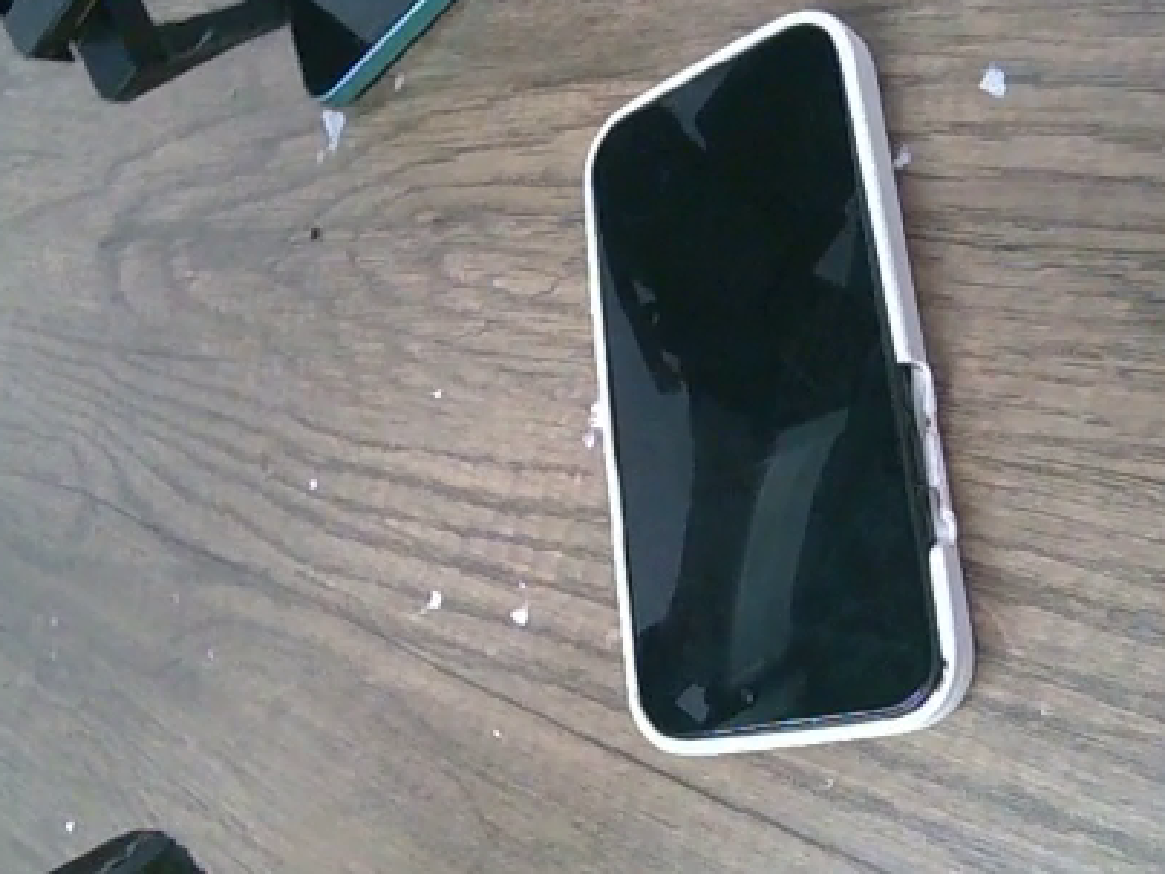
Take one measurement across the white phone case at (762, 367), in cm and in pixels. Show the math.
Physical size ~ 15.2 cm
Edge pixels: (723, 51), (809, 743)
Size in the image = sqrt((809 - 723)**2 + (743 - 51)**2) = 697 px
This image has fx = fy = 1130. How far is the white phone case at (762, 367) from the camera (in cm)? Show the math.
Distance from the camera = focal length * physical size / size in the image = 1130 * 15.2 / 697 = 24.6 cm
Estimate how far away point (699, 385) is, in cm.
24.4
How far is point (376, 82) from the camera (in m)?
0.35
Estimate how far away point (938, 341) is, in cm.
22.5
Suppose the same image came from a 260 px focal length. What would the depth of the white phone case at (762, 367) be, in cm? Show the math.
Distance from the camera = focal length * physical size / size in the image = 260 * 15.2 / 697 = 5.7 cm
